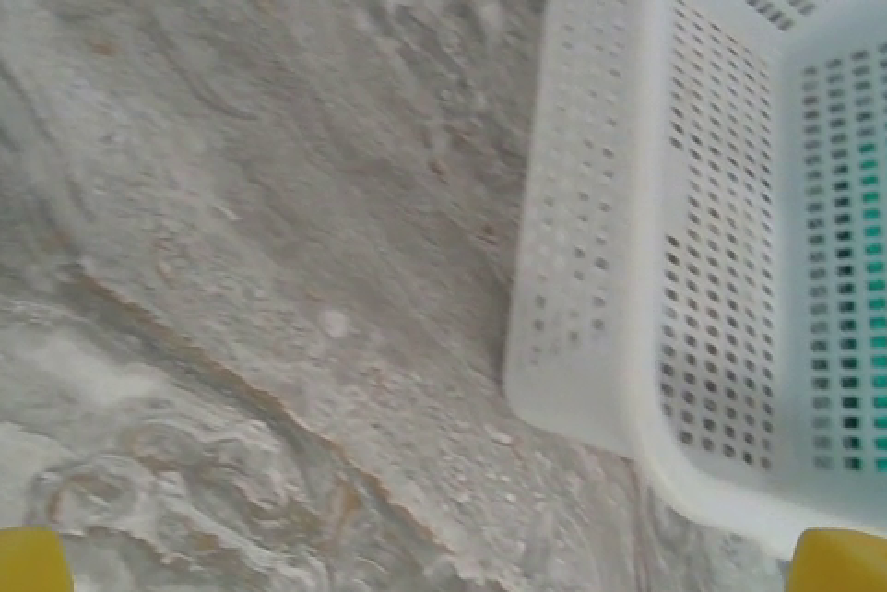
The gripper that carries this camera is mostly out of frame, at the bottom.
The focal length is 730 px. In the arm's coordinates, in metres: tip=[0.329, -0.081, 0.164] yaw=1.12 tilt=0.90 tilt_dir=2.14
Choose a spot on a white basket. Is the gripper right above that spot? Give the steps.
White basket: at (609, 222)
Going straight down, the gripper lands at: (146, 534)
Gap right in the image ≈ 0.104 m
Gap up in the image ≈ 0.091 m
Image right, in the arm's axes = (cos(yaw), sin(yaw)) = (cos(1.12), sin(1.12)) = (0.436, 0.900)
Image up, in the arm's axes = (-sin(yaw), cos(yaw)) = (-0.900, 0.436)
Move = gap right × image right + gap up × image up = 0.104 × (0.436, 0.900) + 0.091 × (-0.900, 0.436) = (-0.037, 0.133) m
Target = tip + move = (0.329, -0.081) + (-0.037, 0.133) = (0.292, 0.052) m
Length of the move = √((-0.037)² + 0.133²) = 0.138 m
Lined up (within 0.02 m)? 0.138 ≥ 0.02, so no
